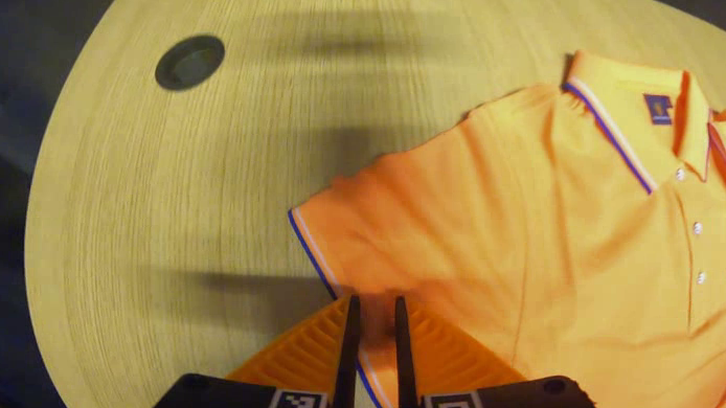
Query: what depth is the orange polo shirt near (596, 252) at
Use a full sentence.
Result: The picture puts the orange polo shirt near (596, 252) at a depth of 16.8 centimeters.
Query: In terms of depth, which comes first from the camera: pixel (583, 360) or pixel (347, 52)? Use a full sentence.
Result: Of pixel (583, 360) and pixel (347, 52), the shallower in depth is pixel (583, 360).
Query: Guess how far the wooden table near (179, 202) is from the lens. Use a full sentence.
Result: In this image, the depth of the wooden table near (179, 202) is roughly 19.1 centimeters.
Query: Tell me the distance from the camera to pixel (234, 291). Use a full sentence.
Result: Looking through the camera, pixel (234, 291) is about 17.8 centimeters away.
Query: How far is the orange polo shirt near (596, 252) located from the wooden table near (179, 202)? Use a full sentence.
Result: The Euclidean distance from the orange polo shirt near (596, 252) to the wooden table near (179, 202) measures 26.3 centimeters.
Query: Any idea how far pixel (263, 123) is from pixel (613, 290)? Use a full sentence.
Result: Taking depth into account, pixel (263, 123) and pixel (613, 290) are 25.7 centimeters apart.
